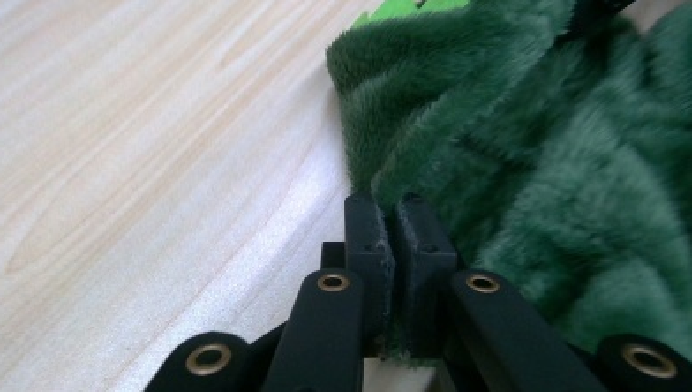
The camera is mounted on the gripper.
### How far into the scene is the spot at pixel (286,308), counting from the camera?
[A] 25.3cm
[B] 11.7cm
B

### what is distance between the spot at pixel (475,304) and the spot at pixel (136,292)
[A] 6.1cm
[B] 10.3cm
B

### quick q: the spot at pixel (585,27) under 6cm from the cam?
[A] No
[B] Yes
A

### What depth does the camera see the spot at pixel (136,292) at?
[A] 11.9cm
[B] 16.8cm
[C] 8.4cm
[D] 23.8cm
A

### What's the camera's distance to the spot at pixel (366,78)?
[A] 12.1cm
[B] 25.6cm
A

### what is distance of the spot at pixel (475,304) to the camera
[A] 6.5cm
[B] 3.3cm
A

